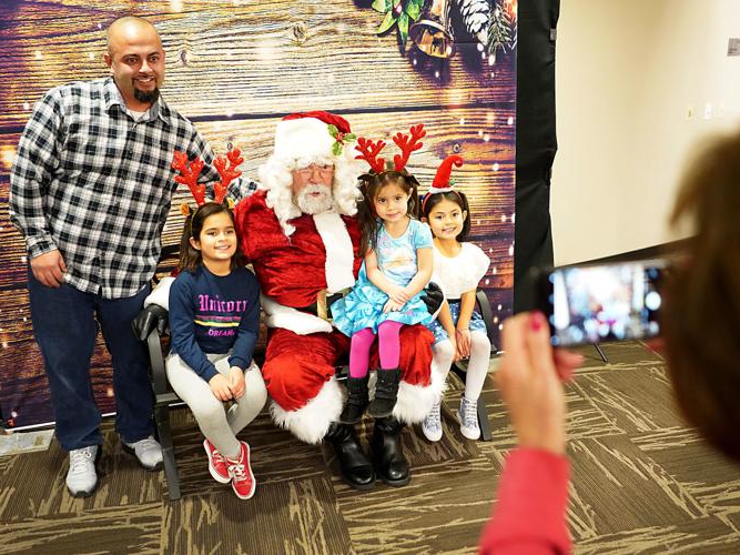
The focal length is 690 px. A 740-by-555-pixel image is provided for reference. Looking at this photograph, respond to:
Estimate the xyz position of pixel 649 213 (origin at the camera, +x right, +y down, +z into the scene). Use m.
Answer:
(2.09, -0.48, 5.16)

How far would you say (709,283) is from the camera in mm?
600

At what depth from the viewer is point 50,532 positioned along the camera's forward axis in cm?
245

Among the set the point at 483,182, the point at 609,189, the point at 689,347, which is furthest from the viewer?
the point at 609,189

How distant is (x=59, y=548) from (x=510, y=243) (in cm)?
249

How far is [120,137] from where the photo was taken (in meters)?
2.56

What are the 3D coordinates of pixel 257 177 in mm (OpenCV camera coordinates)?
(-522, -468, 3216)

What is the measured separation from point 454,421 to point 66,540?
1654 millimetres

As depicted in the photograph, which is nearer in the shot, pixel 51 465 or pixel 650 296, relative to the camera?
pixel 650 296

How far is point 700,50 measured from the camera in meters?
4.99

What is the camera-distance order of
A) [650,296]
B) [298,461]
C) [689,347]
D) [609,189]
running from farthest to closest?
[609,189]
[298,461]
[650,296]
[689,347]

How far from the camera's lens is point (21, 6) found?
2.75 m

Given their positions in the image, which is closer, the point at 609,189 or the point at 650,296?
the point at 650,296

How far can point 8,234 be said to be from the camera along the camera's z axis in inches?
116

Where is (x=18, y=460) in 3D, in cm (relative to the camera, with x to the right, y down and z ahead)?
(-150, 78, 294)

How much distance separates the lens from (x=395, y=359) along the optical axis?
2.62m

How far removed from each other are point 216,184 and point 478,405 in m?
1.45

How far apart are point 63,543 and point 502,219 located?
2460 mm

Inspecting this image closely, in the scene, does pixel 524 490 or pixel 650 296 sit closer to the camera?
pixel 524 490

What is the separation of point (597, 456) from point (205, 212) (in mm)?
1838

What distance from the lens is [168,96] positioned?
3024 millimetres

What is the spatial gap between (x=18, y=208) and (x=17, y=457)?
114 cm

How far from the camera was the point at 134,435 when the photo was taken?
9.54ft
